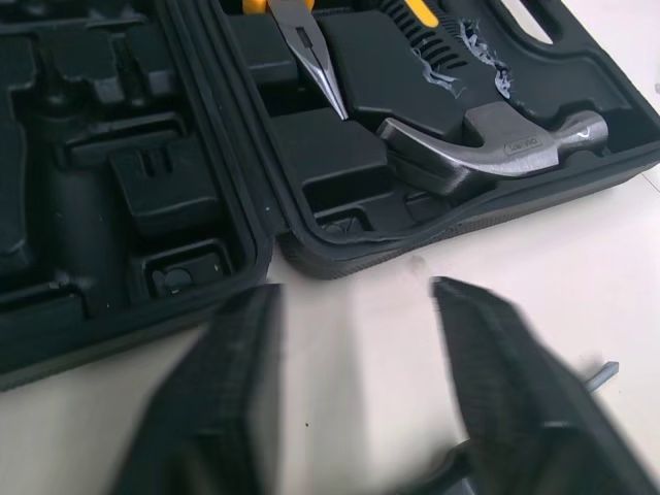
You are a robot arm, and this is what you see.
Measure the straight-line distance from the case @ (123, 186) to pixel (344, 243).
~2.8 in.
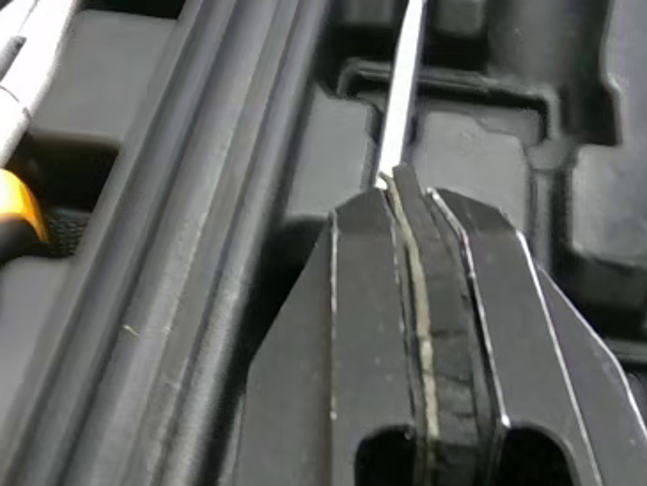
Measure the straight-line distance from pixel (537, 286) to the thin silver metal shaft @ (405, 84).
~2.6 in.
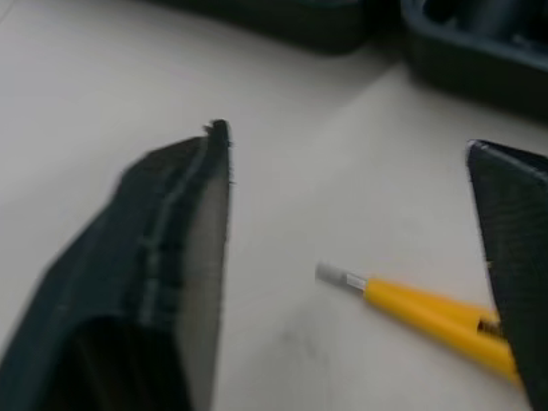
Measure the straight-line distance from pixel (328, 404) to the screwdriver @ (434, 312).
~1.5 in.
